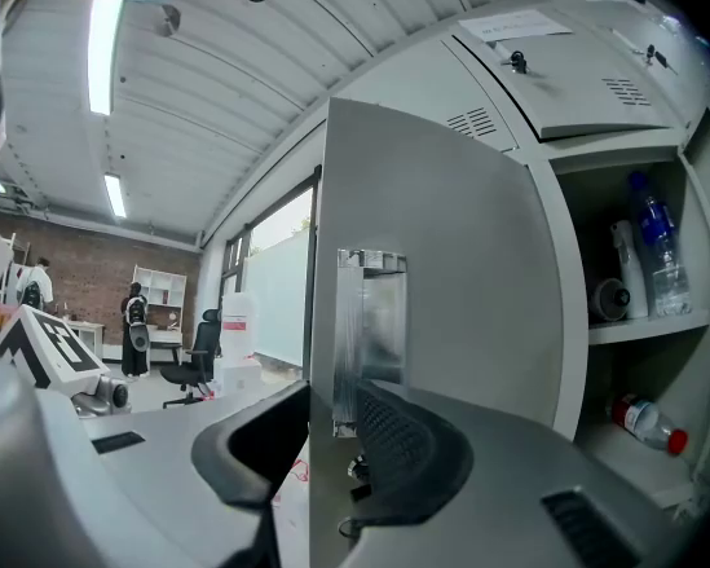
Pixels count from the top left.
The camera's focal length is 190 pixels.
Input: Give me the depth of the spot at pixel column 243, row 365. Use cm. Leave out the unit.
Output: 116
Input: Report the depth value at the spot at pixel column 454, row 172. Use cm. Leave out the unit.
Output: 13
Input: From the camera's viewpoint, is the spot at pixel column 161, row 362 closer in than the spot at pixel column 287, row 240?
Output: No.
